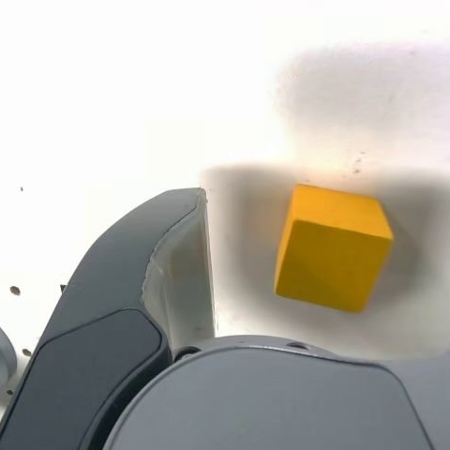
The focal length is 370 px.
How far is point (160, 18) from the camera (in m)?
0.161
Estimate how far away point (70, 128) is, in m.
0.197
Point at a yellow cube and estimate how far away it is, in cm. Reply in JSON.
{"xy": [333, 247], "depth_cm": 15.0}
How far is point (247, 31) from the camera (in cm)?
15.5
